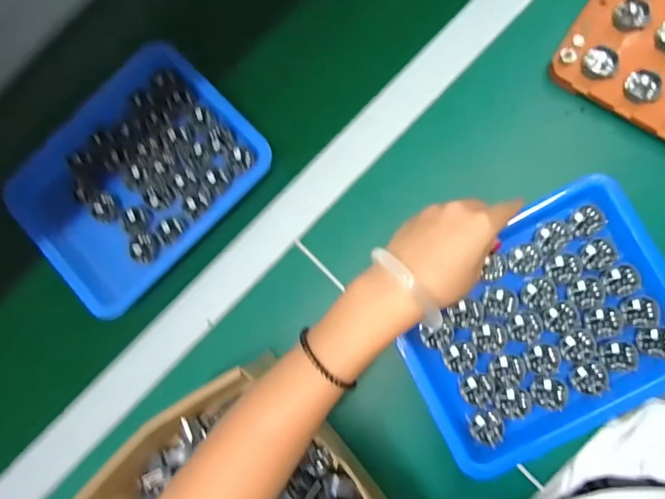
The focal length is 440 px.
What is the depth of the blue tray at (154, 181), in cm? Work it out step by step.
Edges: (50, 264), (221, 93)
Real size ≈ 22.9 cm
Size in pixels = √((221 − 50)² + (264 − 93)²) = 242 px
Depth = focal length × real size / size in pixels = 440 × 22.9 / 242 = 41.6 cm
